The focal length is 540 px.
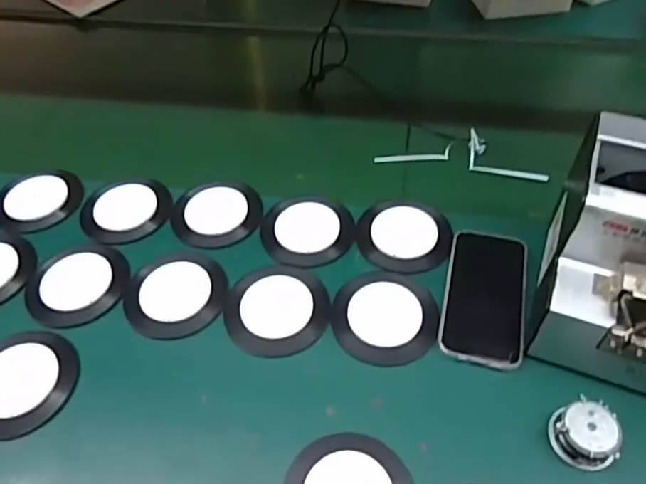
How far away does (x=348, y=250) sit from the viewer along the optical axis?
0.575 metres

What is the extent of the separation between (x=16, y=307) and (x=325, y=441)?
34.2 centimetres

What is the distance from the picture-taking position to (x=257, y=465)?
436 millimetres

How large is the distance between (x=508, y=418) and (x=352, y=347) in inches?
5.68

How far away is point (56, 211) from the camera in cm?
62.8

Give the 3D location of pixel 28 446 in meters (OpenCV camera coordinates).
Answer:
(-0.247, 0.172, 0.451)

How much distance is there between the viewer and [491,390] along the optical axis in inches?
18.02

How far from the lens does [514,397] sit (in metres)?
0.455

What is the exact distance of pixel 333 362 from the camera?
0.489 m

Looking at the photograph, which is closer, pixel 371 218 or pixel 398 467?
pixel 398 467

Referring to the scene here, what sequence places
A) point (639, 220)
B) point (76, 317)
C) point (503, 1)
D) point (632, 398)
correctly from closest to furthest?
point (639, 220)
point (632, 398)
point (76, 317)
point (503, 1)

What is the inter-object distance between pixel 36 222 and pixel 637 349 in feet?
2.013

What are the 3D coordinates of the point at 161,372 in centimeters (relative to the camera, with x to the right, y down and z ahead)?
(-14.7, 11.9, 48.9)

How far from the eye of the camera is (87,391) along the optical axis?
481mm

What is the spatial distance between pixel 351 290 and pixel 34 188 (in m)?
0.395

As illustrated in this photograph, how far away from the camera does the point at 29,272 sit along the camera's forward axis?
22.46 inches

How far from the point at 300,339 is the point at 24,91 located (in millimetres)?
1114

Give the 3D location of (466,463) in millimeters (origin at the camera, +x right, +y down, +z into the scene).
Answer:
(113, 175, 424)

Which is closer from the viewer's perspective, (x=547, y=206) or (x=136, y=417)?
(x=136, y=417)

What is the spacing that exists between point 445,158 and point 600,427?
1.189 feet

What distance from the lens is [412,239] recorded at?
0.563 meters

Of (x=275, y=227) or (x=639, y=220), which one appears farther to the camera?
(x=275, y=227)

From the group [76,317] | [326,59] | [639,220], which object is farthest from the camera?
[326,59]
